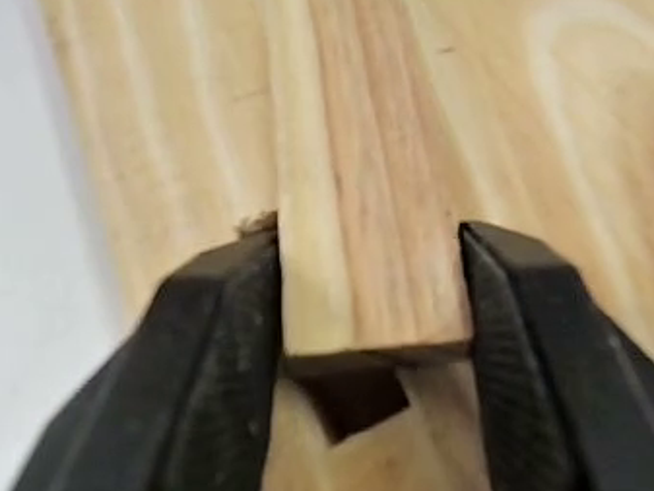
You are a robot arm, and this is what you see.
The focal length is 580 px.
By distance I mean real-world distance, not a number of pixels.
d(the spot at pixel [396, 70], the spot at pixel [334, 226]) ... 3.6 centimetres
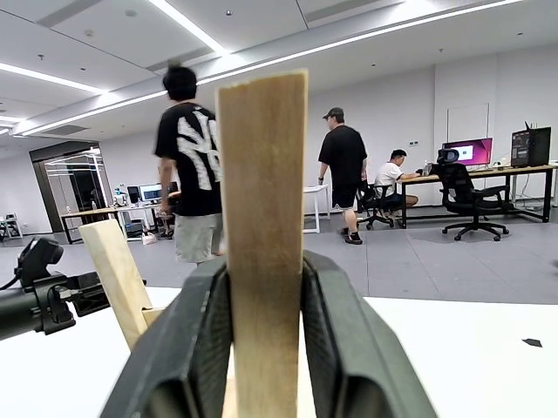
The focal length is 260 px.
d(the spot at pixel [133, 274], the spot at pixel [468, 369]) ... 37.1 centimetres
